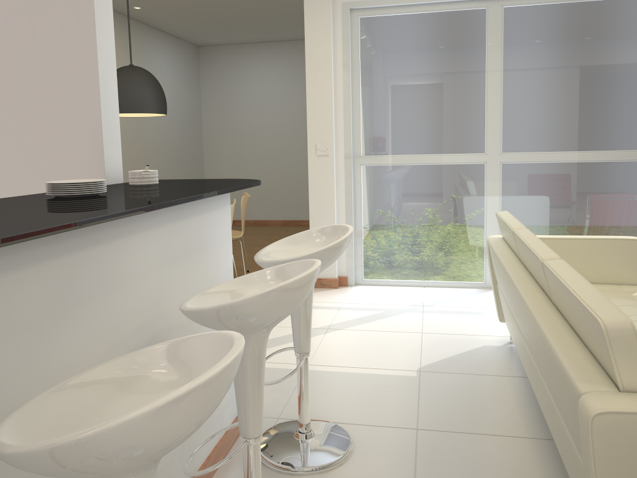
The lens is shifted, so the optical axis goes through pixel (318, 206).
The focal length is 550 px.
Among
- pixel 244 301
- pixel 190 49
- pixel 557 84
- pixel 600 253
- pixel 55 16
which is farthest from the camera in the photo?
pixel 190 49

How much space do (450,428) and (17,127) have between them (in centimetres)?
259

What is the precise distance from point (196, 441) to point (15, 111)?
1.81m

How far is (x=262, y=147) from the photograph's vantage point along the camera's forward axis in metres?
9.71

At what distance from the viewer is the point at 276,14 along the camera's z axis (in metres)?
7.57

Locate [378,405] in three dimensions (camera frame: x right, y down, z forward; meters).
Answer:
(0.32, 1.06, 2.92)

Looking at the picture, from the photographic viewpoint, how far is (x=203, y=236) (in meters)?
2.26

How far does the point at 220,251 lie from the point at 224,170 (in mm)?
7602

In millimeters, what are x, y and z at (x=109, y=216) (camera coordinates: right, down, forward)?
(-536, 25, 1414)

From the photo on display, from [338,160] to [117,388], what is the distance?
14.2 feet

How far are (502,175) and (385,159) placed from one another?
3.56 feet

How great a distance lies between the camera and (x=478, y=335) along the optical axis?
3.94 meters

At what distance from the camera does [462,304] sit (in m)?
4.71

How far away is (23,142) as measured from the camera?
273 cm

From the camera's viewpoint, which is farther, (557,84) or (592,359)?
(557,84)

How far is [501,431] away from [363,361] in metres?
1.07

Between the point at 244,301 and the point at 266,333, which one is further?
the point at 266,333

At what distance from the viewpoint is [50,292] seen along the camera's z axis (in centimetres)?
135

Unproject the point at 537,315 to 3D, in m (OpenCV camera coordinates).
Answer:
(0.80, 0.40, 2.01)

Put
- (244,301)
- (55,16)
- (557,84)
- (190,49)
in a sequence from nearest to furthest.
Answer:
(244,301)
(55,16)
(557,84)
(190,49)

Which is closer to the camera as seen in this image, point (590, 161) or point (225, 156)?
point (590, 161)

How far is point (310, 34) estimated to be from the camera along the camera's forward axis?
5.14 m

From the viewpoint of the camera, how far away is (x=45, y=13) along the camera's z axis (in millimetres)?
2630
